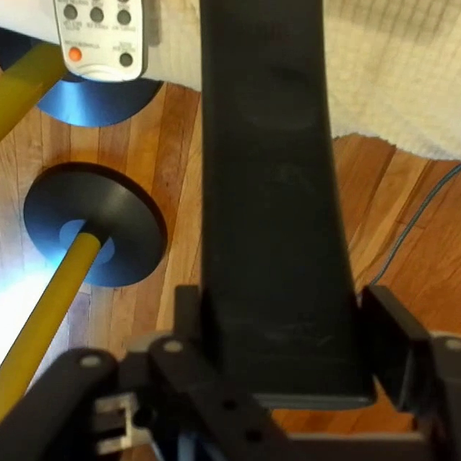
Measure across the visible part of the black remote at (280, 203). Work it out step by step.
True span ≈ 4.6 cm
Edges: (203, 214), (338, 196)
Apparent span = √((338 - 203)² + (214 - 196)²) = 136 px
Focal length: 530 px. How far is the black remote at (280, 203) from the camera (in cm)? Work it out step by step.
Depth = focal length · true span / apparent span = 530 · 4.6 / 136 = 17.9 cm
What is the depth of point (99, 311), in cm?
151.2
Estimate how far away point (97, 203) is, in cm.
118.3
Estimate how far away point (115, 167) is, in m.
1.156
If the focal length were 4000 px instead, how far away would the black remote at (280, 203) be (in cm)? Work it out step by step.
Depth = focal length · true span / apparent span = 4000 · 4.6 / 136 = 135.3 cm
